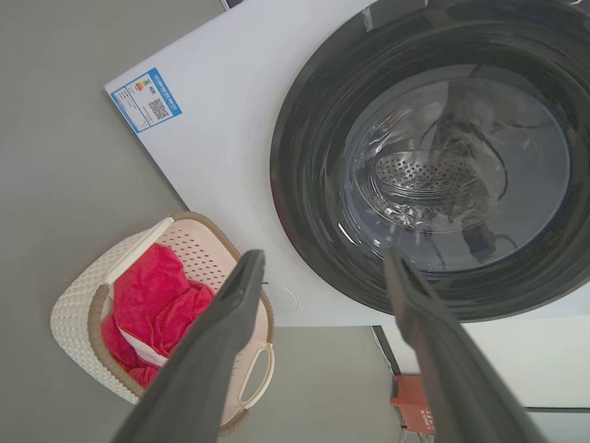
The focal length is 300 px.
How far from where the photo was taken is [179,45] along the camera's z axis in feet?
1.357

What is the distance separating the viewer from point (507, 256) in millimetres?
427

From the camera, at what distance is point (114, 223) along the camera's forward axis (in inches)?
19.95

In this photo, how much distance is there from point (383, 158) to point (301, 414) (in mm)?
748

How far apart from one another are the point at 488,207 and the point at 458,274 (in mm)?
121

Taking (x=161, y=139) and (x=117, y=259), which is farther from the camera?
(x=161, y=139)

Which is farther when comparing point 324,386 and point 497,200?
point 324,386

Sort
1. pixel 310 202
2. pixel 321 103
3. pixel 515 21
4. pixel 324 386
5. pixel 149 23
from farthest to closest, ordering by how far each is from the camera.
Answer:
pixel 324 386 → pixel 149 23 → pixel 310 202 → pixel 321 103 → pixel 515 21

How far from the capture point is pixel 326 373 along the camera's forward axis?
99.4cm

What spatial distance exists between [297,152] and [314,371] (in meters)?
0.757

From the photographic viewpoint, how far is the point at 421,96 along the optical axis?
0.356 meters

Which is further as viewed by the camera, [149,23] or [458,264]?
[149,23]

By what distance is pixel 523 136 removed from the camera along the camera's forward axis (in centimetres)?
34.6

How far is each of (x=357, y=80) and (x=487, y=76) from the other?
0.145 metres

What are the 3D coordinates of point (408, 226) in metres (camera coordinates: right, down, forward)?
(0.195, 0.008, 0.507)

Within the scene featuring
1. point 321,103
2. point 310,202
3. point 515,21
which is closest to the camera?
point 515,21

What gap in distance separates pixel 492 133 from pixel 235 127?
36.2 centimetres

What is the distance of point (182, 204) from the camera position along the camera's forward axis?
61.8 centimetres

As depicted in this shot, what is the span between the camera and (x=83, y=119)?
1.619 feet

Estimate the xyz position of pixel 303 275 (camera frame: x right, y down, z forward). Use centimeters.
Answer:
(1.6, 10.6, 60.3)

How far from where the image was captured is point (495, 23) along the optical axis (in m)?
0.265

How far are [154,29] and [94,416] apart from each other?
2.287 ft

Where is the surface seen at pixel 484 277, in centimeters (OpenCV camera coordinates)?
(29.9, 8.9, 45.1)
